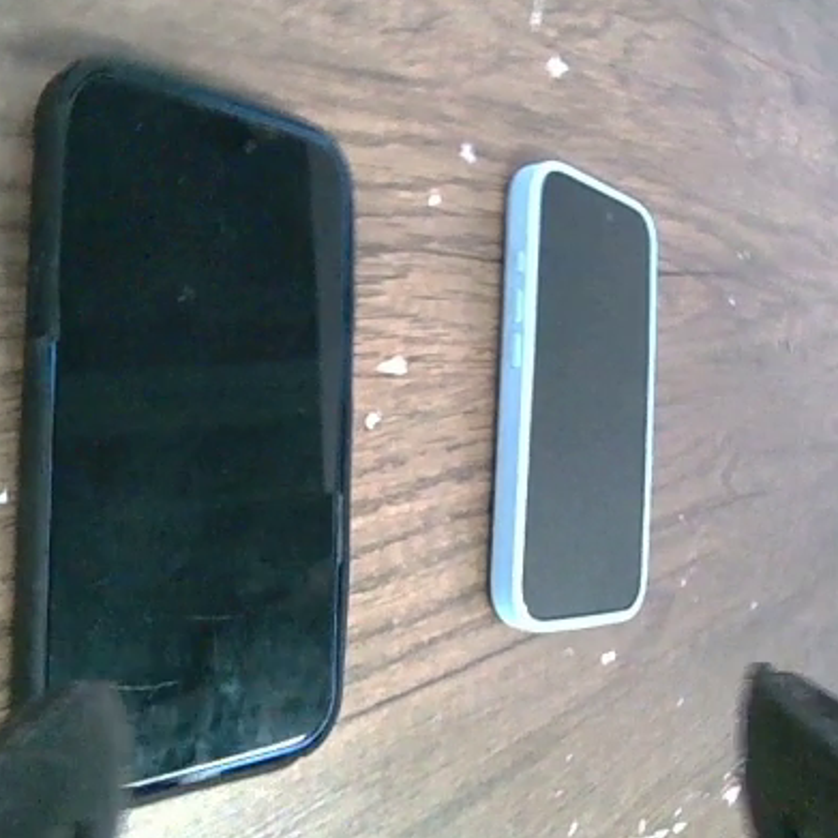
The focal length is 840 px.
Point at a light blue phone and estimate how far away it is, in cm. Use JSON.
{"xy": [575, 397], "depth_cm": 27.8}
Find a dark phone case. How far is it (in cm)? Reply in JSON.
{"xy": [183, 425], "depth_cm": 17.8}
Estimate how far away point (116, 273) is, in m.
0.168
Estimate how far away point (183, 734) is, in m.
0.177
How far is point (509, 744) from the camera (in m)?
0.269
